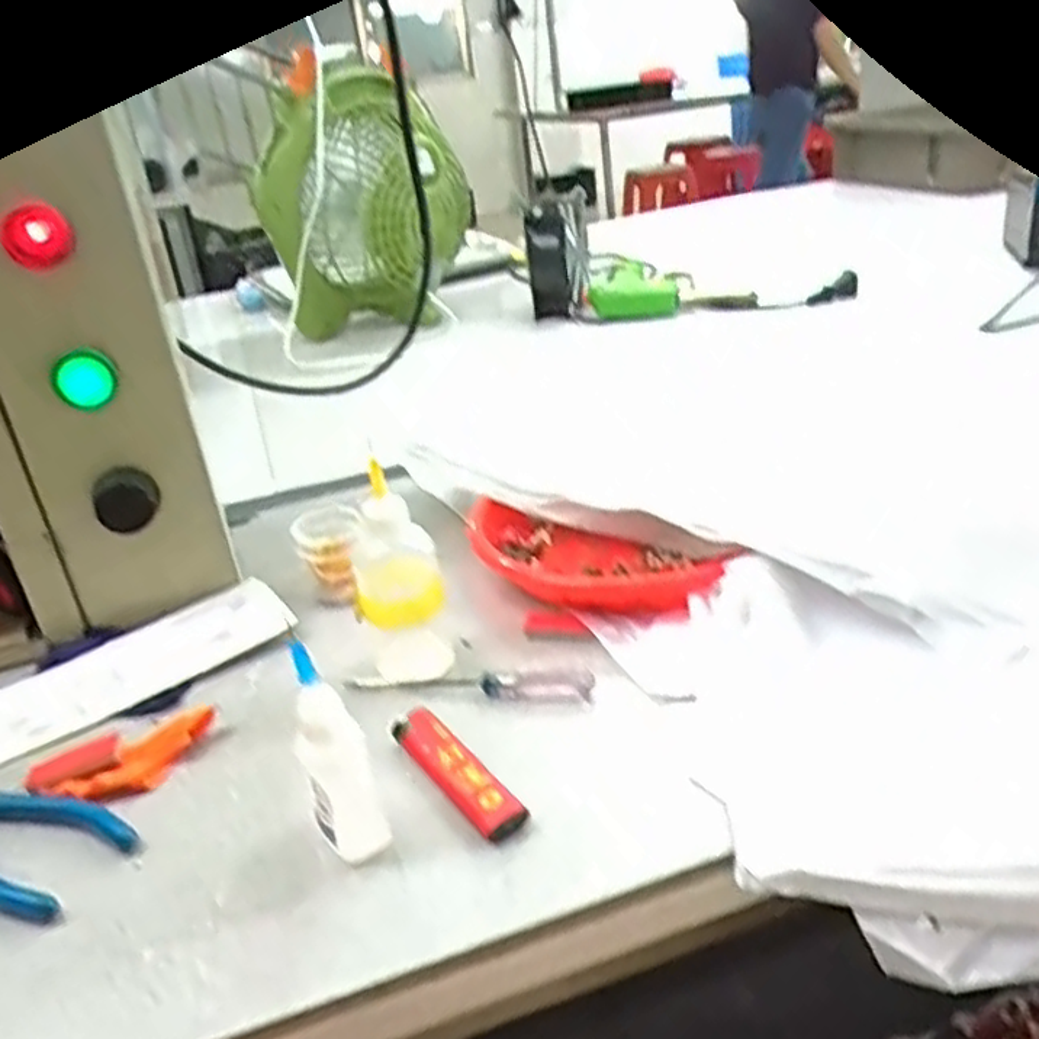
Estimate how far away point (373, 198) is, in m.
0.890
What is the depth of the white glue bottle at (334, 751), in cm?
32.6
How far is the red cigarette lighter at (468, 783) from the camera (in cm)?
36.4
